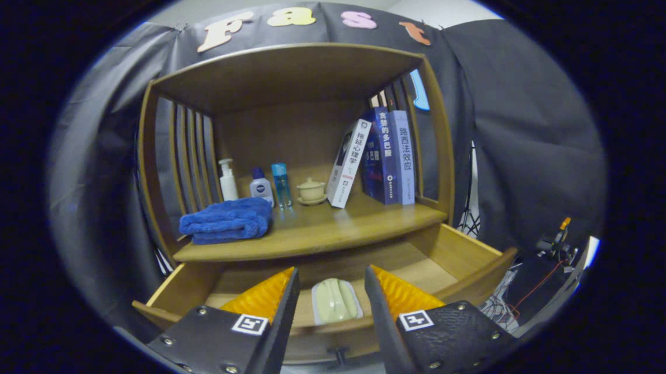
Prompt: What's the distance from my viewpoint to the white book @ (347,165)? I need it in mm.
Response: about 456 mm

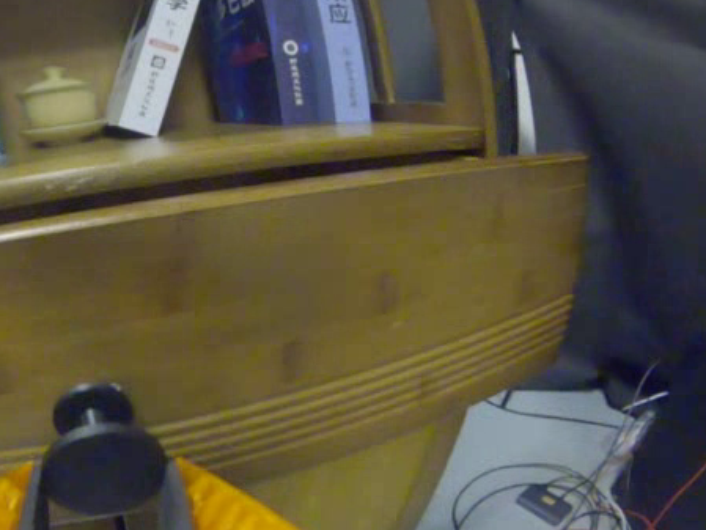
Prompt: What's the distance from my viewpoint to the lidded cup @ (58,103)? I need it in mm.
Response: about 387 mm

